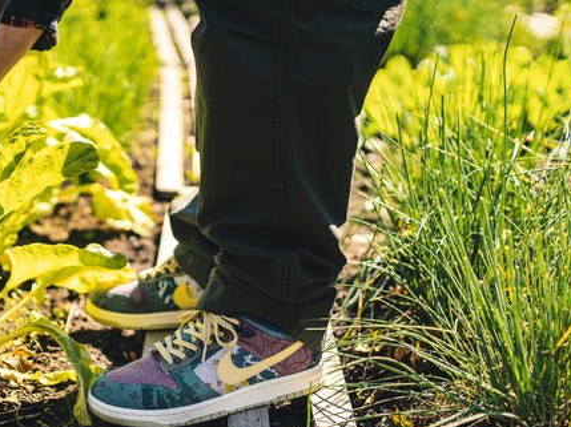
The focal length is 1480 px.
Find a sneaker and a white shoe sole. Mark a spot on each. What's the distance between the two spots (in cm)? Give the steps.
Sneaker: at (205, 375), depth ≈ 184.7 cm
White shoe sole: at (213, 405), depth ≈ 183.8 cm
Gap across the image ≈ 3.7 cm
Depth gap = 184.7 - 183.8 = 0.9 cm
Distance = √(gap across the image² + depth gap²) = √(3.7² + 0.9²) = 3.8 cm
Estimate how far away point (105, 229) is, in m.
2.386
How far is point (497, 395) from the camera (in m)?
1.686
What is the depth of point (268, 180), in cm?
171.4
